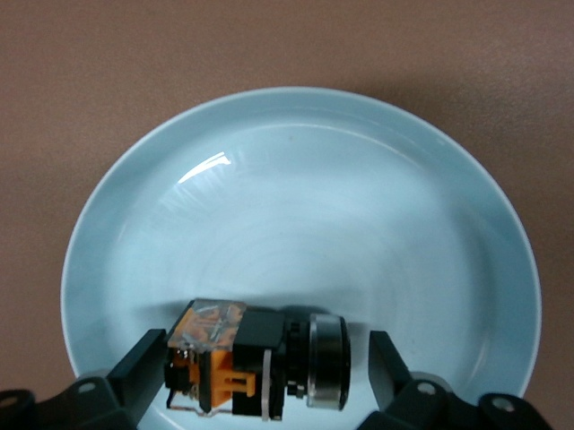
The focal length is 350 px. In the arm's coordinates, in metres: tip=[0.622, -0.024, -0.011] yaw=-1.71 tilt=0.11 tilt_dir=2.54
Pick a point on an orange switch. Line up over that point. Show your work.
Orange switch: at (256, 364)
Where the gripper would land: (268, 350)
Error right in the image ≈ 0.001 m
Error up in the image ≈ 0.019 m (measured parallel to the ground, though from here the point appears below the landing spot)
Image right, in the arm's axes = (cos(yaw), sin(yaw)) = (cos(-1.71), sin(-1.71)) = (-0.139, -0.990)
Image up, in the arm's axes = (-sin(yaw), cos(yaw)) = (0.990, -0.139)
Move = error right × image right + error up × image up = 0.001 × (-0.139, -0.990) + 0.019 × (0.990, -0.139) = (0.019, -0.004) m
Target = tip + move = (0.622, -0.024) + (0.019, -0.004) = (0.641, -0.028) m
Distance to move = √(0.019² + (-0.004)²) = 0.019 m
Lined up already (within 0.02 m)? 0.019 < 0.02, so yes
